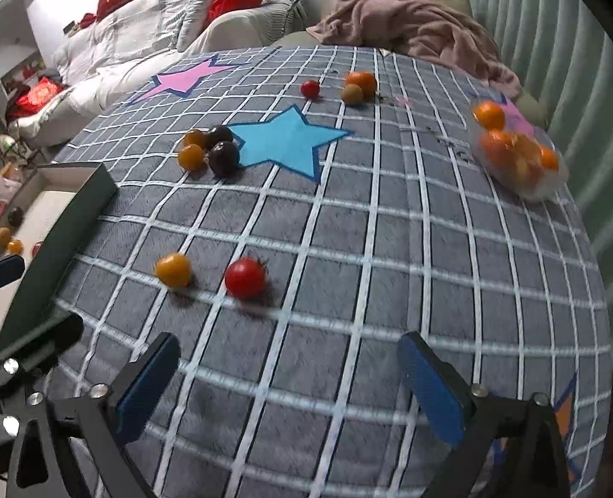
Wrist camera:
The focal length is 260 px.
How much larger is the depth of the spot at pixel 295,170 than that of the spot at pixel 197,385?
I'd say 0.085 meters.

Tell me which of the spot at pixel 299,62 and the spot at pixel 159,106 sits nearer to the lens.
Closer: the spot at pixel 159,106

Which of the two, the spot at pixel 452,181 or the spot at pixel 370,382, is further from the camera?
My answer is the spot at pixel 452,181.

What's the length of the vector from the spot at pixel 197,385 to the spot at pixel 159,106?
About 0.381 meters.

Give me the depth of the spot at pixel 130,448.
Estimated at 0.089 meters.

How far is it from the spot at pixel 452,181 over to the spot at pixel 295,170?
Around 0.135 meters, point to point.

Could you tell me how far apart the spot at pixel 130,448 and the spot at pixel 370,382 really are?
Estimated: 0.139 meters.

